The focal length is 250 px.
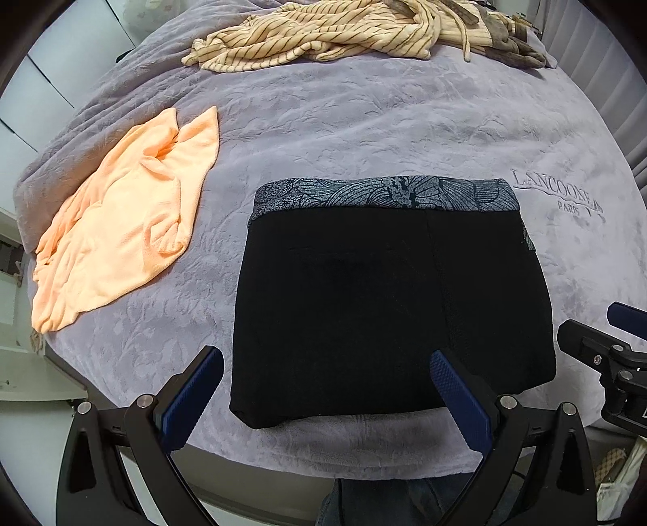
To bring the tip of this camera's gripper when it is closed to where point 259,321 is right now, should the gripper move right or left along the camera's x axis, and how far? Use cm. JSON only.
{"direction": "left", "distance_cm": 5.1}

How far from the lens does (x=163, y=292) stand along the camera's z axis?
0.250 metres

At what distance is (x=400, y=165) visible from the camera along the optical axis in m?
0.272

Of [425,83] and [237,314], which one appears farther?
[425,83]

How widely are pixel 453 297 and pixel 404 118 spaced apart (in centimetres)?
25.6

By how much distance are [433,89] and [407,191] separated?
0.873 feet

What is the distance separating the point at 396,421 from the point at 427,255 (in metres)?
0.149

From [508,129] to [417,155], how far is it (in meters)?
0.178

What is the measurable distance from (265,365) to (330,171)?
0.723ft

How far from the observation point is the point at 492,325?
16.0 cm

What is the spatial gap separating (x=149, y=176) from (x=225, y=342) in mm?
277

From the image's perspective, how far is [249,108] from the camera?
1.024 ft

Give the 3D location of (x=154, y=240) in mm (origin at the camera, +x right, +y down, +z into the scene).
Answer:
(-206, -41, 247)

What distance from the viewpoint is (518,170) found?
0.254 m

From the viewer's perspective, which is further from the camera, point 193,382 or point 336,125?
point 336,125

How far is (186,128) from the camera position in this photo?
12.26 inches

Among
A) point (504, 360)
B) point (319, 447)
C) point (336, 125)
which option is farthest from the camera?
point (336, 125)

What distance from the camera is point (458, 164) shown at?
0.869 feet

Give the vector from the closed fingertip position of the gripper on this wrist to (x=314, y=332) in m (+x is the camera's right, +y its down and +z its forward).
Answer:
(-0.008, 0.007, 0.049)

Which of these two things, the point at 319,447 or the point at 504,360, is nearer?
the point at 504,360

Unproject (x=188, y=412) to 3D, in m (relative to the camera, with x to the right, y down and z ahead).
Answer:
(-0.051, 0.050, 0.071)

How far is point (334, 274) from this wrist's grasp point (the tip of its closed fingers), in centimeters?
6.9

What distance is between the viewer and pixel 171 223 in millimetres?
262

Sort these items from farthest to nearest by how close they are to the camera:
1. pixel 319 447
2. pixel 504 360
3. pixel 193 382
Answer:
pixel 319 447, pixel 504 360, pixel 193 382

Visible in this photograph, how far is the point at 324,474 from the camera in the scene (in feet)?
0.630

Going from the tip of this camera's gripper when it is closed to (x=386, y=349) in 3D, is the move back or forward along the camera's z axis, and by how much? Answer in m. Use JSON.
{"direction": "forward", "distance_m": 0.039}

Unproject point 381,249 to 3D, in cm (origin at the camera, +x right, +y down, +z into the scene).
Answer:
(4.4, -2.0, 19.2)
